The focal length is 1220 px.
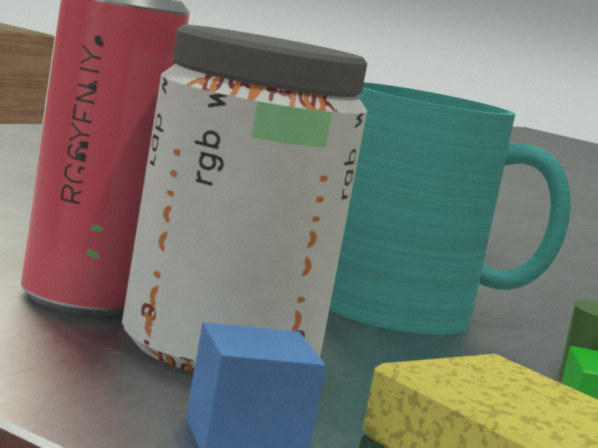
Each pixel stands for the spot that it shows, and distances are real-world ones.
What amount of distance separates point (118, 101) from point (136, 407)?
0.134 metres

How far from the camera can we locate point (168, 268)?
0.457m

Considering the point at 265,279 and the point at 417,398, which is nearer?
the point at 417,398

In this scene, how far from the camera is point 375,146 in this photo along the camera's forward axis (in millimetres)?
569

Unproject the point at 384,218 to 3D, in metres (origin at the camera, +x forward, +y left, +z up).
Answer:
(0.569, -0.040, 0.003)

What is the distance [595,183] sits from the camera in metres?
1.318

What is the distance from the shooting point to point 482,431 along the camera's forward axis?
1.218 ft

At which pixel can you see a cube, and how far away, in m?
[254, 388], 0.383 m

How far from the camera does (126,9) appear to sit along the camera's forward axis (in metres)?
0.482

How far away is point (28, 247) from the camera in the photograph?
1.692ft

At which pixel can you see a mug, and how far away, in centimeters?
[433, 210], 56.6 centimeters

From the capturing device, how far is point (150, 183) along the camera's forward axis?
0.467 meters

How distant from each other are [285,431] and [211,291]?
80mm

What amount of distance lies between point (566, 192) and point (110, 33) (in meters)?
0.240

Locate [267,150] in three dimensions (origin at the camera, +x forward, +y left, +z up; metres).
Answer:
(0.441, 0.011, 0.027)

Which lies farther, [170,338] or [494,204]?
[494,204]

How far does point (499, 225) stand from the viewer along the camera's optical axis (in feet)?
3.054

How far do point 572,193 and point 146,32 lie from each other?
788mm

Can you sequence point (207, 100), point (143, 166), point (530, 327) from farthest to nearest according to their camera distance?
point (530, 327) → point (143, 166) → point (207, 100)
